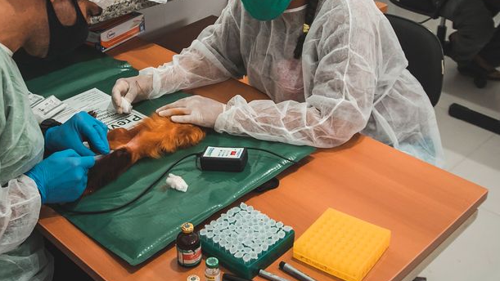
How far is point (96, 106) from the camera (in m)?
1.75
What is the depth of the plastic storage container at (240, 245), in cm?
123.9
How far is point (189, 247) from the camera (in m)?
1.20
